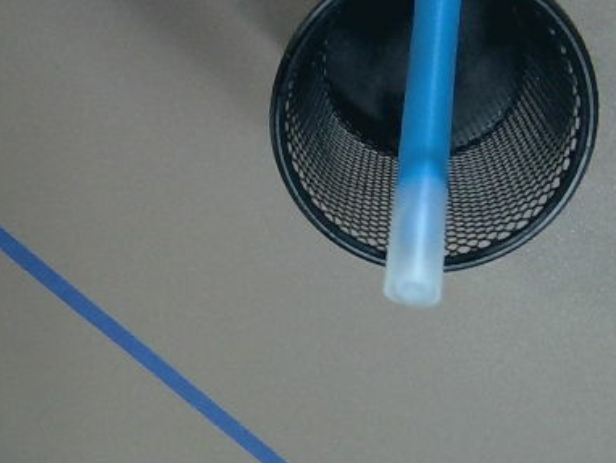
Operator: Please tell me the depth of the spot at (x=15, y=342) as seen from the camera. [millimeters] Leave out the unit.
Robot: 376
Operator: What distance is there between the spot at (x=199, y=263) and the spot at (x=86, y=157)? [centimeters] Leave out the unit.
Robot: 6.9
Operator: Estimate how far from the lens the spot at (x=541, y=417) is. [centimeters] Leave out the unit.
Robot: 36.0
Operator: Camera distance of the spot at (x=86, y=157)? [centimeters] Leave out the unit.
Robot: 33.1
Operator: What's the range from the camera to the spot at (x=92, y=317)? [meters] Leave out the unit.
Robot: 0.365
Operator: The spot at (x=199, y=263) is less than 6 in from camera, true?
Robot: no
